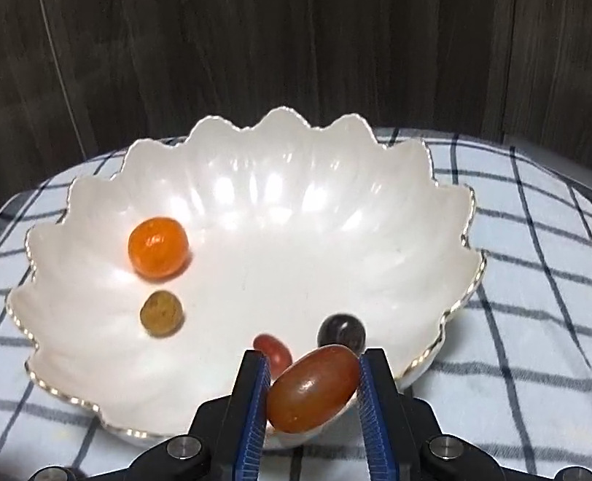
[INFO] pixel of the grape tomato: (x=313, y=387)
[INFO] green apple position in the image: Green apple not visible
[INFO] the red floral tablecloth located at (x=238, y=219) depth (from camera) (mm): Not visible
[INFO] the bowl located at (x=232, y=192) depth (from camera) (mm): 364
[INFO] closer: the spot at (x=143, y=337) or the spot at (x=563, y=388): spot at (x=563, y=388)
